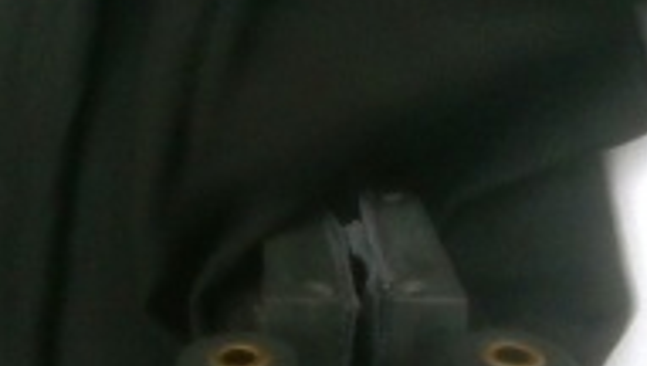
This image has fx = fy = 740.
Please report the distance between the lens and the surface at [414, 32]. Answer in cm. Digits only. 11
closest to cam between the surface at [42, 350] and the surface at [608, 72]? surface at [608, 72]
The surface at [147, 123] nearer to the lens than the surface at [398, 262]? Write 1 for yes and 0 for no. 0
Depth estimate for the surface at [533, 296], please. Answer in cm. Digits only. 10
How much distance lies between the surface at [608, 72] and the surface at [147, 123], point to point in cm? Digits only. 7
What is the depth value of the surface at [367, 343] in cm? Digits only. 8
What's the spatial distance between the surface at [42, 350] and the surface at [533, 296] in cm? Digits only. 9
